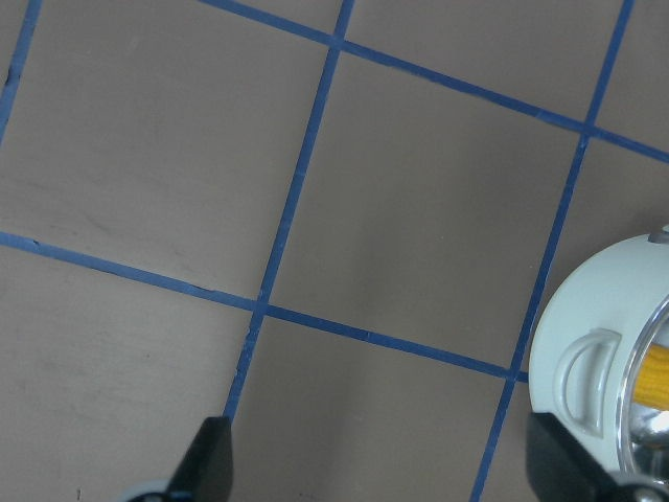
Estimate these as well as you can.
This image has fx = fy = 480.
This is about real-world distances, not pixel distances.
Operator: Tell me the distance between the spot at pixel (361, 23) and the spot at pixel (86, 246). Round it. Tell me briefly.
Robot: About 30 centimeters apart.
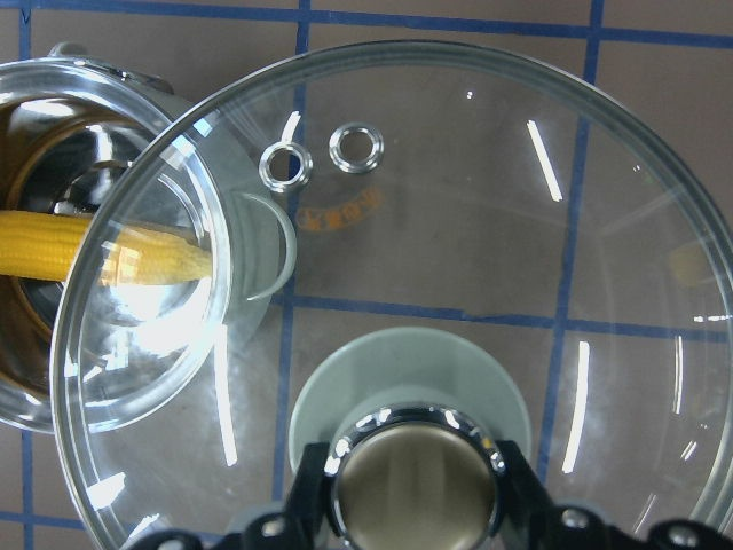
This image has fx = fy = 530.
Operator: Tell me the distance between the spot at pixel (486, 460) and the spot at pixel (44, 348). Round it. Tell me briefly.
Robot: About 41 centimeters apart.
